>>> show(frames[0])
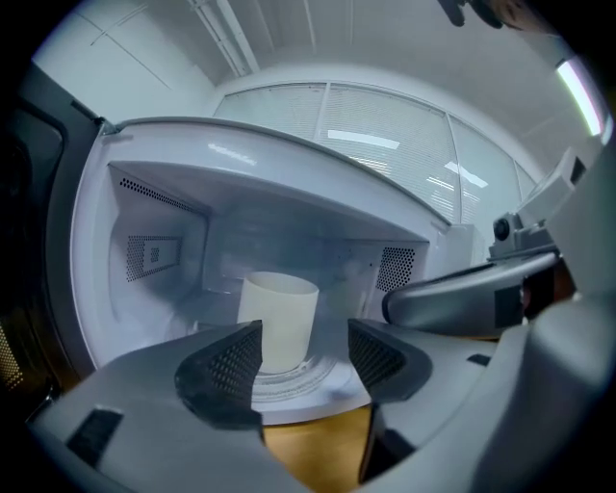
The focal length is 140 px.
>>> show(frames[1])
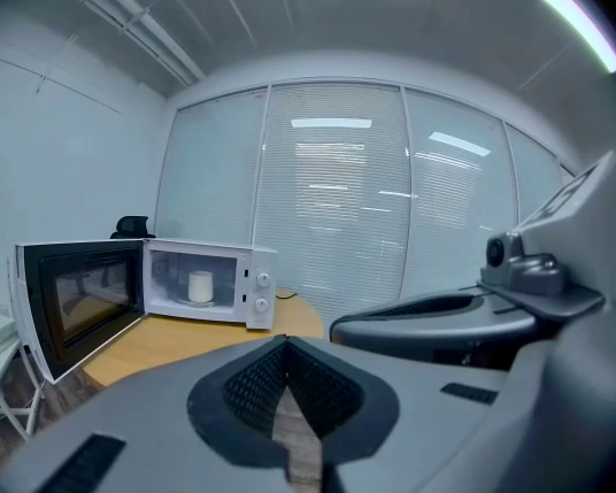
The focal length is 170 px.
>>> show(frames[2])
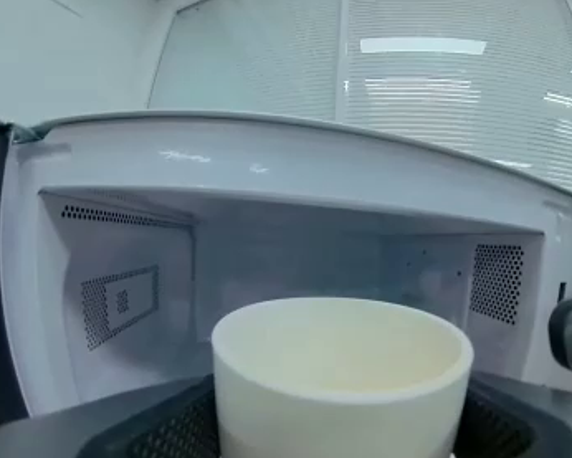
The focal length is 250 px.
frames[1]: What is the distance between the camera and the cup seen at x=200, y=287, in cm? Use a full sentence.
Seen from the camera, the cup seen at x=200, y=287 lies at a depth of 49.6 centimeters.

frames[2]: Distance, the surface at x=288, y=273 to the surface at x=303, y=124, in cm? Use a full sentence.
The distance from the surface at x=288, y=273 to the surface at x=303, y=124 is 30.3 centimeters.

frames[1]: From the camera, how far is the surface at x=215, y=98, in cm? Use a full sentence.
The distance from the camera to the surface at x=215, y=98 is 129.4 centimeters.

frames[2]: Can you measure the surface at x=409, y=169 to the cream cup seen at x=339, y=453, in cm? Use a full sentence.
The real-world distance between the surface at x=409, y=169 and the cream cup seen at x=339, y=453 is approximately 10.8 centimeters.

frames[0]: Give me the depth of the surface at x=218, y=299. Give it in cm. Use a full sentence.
Along the camera's viewing axis, the surface at x=218, y=299 is 27.8 centimeters out.

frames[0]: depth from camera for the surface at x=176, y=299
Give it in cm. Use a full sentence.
From where the picture was taken, the surface at x=176, y=299 is about 19.9 centimeters away.

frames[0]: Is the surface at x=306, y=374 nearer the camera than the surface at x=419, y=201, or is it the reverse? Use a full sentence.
Of the surface at x=306, y=374 and the surface at x=419, y=201, the lower depth value goes to the surface at x=419, y=201.

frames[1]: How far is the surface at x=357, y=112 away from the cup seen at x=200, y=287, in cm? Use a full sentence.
The 3D distance between the surface at x=357, y=112 and the cup seen at x=200, y=287 comes to 155.1 centimeters.

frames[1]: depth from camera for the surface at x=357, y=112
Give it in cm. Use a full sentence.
The camera sees the surface at x=357, y=112 at a depth of 115.4 centimeters.

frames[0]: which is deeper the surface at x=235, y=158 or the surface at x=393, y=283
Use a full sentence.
Checking the surface at x=235, y=158 against the surface at x=393, y=283, the farther from the camera turns out to be the surface at x=393, y=283.

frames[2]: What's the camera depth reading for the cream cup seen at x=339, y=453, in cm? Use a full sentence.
From the lens, the cream cup seen at x=339, y=453 is about 3.9 centimeters away.

